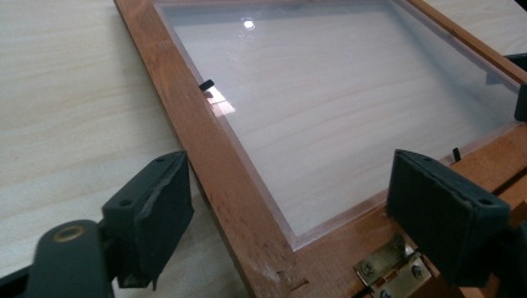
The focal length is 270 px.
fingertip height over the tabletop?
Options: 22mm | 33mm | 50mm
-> 33mm
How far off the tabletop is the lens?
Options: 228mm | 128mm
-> 128mm
